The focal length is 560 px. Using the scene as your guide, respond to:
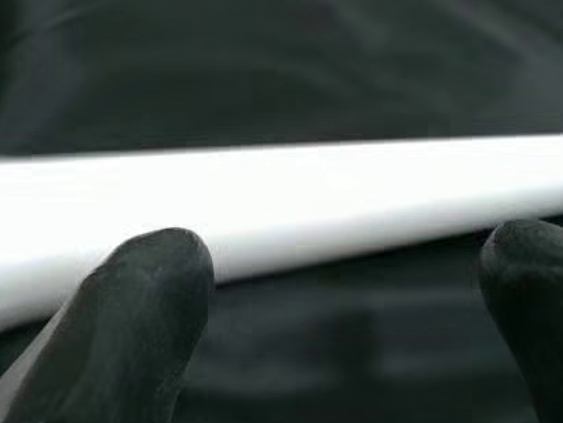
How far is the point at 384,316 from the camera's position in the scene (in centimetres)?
16.1

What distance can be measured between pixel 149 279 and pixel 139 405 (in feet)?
0.055

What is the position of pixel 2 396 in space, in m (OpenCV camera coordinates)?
(-0.030, 0.020, 0.059)

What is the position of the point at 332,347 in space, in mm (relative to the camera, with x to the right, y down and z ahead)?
(14, 38, 154)

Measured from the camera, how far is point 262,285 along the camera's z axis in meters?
0.159

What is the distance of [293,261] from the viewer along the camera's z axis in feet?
0.525

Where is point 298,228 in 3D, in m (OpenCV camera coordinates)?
(0.005, 0.005, 0.156)

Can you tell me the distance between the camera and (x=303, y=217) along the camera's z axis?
0.513ft

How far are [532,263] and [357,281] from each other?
0.289ft

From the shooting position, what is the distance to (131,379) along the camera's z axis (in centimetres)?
6.6

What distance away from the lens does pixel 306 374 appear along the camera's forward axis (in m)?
0.148

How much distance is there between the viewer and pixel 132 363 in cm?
6.6

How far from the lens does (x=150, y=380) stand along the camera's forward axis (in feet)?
0.233

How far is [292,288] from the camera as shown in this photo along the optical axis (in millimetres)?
160
